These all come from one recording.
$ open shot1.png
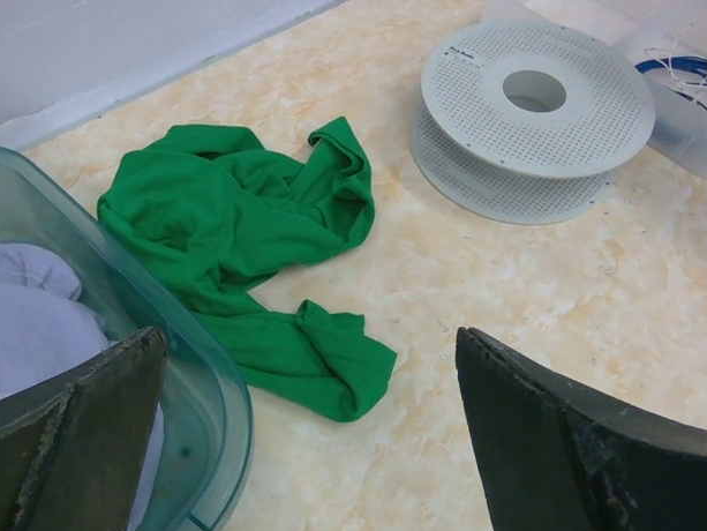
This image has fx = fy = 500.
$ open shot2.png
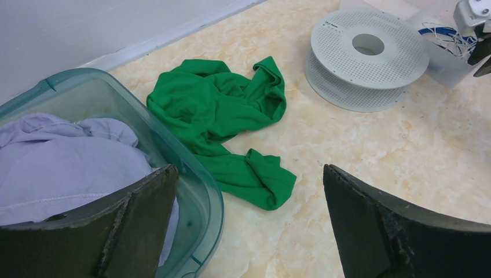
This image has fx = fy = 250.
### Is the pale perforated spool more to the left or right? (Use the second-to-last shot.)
right

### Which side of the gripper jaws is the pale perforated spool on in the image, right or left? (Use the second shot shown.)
right

